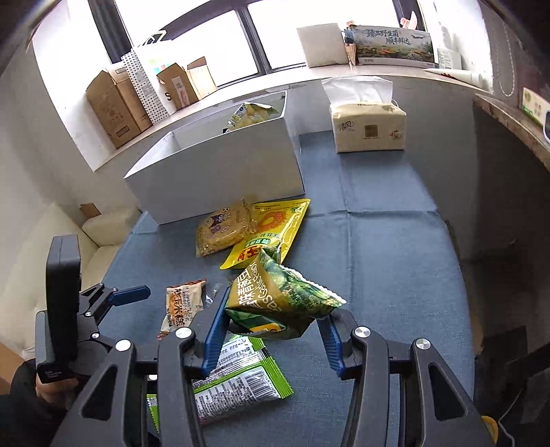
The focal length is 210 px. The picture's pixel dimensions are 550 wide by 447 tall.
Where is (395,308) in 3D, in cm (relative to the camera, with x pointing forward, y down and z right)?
(16.2, 6.5, 11.4)

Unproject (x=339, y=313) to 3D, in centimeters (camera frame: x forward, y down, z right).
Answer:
(9.0, 3.5, 3.1)

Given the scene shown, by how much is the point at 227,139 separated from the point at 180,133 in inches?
10.89

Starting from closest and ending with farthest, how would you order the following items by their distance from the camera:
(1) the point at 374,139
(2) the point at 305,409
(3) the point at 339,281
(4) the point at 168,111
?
(2) the point at 305,409
(3) the point at 339,281
(1) the point at 374,139
(4) the point at 168,111

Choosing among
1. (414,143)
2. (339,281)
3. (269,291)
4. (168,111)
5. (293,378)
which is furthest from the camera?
(168,111)

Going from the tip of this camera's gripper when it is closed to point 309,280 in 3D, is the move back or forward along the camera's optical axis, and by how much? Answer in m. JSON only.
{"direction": "forward", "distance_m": 0.082}

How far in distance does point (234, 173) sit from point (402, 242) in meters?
0.232

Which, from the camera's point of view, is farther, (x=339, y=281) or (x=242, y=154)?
(x=242, y=154)

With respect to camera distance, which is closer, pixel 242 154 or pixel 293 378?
pixel 293 378

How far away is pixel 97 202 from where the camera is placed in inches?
33.79

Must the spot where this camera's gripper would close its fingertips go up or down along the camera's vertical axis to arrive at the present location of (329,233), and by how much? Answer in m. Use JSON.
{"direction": "up", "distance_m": 0.042}

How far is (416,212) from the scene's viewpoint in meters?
0.219

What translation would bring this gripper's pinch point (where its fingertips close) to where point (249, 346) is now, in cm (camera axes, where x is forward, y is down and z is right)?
(4.4, 6.1, -2.1)

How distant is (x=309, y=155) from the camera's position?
1.238 ft

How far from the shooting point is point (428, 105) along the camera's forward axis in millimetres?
309

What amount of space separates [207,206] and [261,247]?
15.2cm

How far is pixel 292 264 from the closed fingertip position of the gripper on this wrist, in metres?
0.102

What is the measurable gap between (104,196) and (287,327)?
1.139 metres

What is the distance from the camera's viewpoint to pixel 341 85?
0.290 m

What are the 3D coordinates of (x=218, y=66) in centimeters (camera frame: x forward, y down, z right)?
(77.5, -86.2, -26.7)

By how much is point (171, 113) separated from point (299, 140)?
2.158ft

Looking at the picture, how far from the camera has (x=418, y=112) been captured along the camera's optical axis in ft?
1.096

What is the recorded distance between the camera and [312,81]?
14.12 inches

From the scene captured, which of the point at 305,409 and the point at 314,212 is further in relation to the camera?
the point at 314,212

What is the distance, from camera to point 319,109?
40.6 centimetres

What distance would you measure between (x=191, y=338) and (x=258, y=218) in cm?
21.7

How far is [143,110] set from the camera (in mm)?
684
